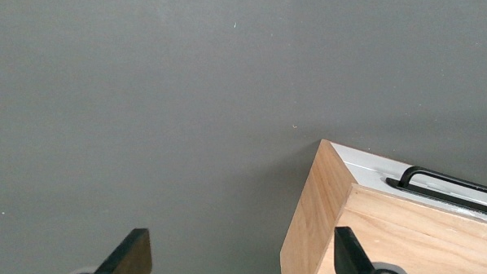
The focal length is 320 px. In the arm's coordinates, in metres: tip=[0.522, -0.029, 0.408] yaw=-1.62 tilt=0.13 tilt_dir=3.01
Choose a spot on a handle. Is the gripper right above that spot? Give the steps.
Handle: pixel (460, 189)
Going straight down, the gripper lands at: (259, 113)
Error right in the image ≈ 0.303 m
Error up in the image ≈ -0.101 m
Image right, in the arm's axes = (cos(yaw), sin(yaw)) = (cos(-1.62), sin(-1.62)) = (-0.049, -0.999)
Image up, in the arm's axes = (-sin(yaw), cos(yaw)) = (0.999, -0.049)
Move = error right × image right + error up × image up = 0.303 × (-0.049, -0.999) + (-0.101) × (0.999, -0.049) = (-0.116, -0.298) m
Goal = tip + move = (0.522, -0.029) + (-0.116, -0.298) = (0.406, -0.327) m
Length of the move = √((-0.116)² + (-0.298)²) = 0.320 m
Lined up (within 0.02 m)? 0.320 ≥ 0.02, so no
